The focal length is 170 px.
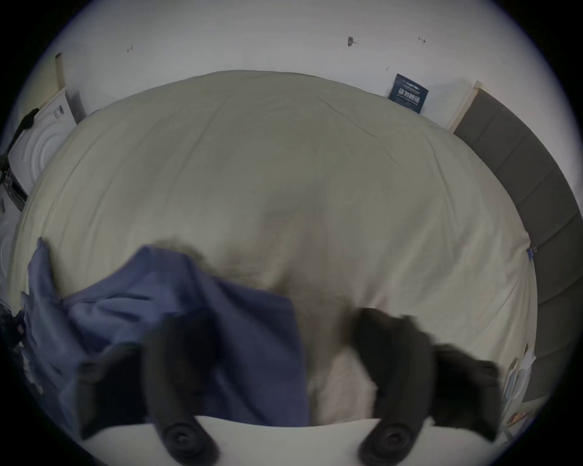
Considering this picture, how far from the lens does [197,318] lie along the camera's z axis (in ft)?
0.262

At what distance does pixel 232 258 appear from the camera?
113 millimetres

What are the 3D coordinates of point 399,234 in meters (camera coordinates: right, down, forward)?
(0.098, 0.001, 0.138)

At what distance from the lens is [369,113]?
0.897 feet

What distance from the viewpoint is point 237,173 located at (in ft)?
0.488

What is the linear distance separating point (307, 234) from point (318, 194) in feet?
0.136

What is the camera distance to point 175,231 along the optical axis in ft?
0.381

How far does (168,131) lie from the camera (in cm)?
18.1

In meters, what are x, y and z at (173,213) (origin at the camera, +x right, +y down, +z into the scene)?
(-0.099, -0.016, 0.122)

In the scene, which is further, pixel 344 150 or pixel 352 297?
pixel 344 150

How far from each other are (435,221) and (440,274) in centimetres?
6.5

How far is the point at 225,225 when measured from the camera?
4.86 inches

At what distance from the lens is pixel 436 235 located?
0.144m

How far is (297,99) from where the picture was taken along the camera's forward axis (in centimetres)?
25.8

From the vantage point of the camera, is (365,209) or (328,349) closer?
(328,349)

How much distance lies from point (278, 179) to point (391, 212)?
111 mm

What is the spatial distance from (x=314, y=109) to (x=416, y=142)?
20.4 centimetres

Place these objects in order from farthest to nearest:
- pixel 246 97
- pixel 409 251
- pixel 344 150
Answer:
pixel 246 97, pixel 344 150, pixel 409 251

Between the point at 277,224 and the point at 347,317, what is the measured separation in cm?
8.3

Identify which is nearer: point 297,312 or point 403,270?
point 297,312

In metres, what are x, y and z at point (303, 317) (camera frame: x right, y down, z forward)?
(0.007, 0.054, 0.101)

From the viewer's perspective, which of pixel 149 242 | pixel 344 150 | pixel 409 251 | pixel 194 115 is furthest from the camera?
pixel 194 115

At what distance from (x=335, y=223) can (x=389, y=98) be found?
30.72 inches
